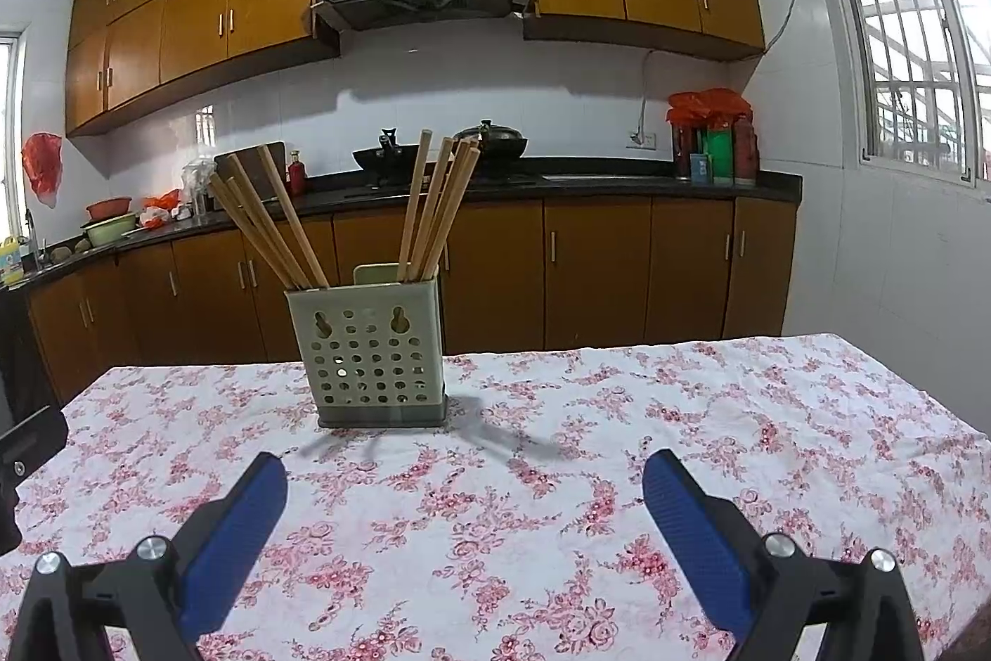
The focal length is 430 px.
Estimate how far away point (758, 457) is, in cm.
31.0
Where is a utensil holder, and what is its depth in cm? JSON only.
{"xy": [369, 339], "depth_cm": 37.1}
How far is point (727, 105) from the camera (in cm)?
156.8
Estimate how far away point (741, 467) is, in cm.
30.3
